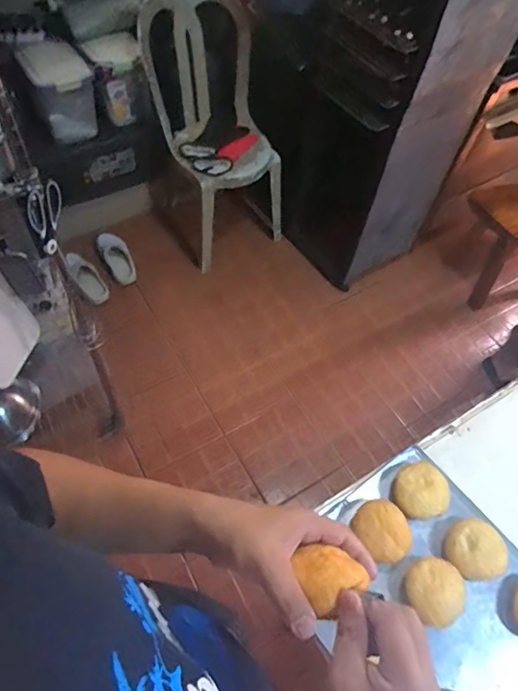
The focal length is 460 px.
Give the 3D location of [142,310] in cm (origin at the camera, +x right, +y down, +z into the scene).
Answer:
(-47.0, -14.3, 186.8)

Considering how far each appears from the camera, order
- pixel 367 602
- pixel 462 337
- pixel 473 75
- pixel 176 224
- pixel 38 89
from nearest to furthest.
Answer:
pixel 367 602 < pixel 473 75 < pixel 38 89 < pixel 462 337 < pixel 176 224

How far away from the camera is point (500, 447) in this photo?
0.827 meters

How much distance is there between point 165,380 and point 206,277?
537 millimetres

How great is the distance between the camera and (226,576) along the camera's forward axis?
4.308ft

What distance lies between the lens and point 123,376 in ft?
5.466

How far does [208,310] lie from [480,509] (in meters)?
1.335

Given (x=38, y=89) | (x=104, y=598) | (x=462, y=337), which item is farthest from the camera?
(x=462, y=337)

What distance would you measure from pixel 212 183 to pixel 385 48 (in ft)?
2.342

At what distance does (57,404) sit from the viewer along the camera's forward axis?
147.7 cm

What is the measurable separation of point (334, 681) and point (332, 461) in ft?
4.318

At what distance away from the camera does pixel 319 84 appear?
150.6 centimetres

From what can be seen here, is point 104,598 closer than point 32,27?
Yes

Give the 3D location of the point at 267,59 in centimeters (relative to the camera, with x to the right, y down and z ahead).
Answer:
(2.8, -96.5, 156.1)

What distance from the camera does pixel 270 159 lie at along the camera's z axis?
69.44 inches

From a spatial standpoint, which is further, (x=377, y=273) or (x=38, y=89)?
(x=377, y=273)

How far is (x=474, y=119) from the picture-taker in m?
1.471

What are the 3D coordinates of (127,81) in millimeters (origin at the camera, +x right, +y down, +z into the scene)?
(-472, -945, 1655)

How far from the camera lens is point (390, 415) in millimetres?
1688

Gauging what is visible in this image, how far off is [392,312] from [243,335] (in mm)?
626

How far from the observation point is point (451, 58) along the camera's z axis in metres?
1.206

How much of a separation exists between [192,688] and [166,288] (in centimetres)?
173.1
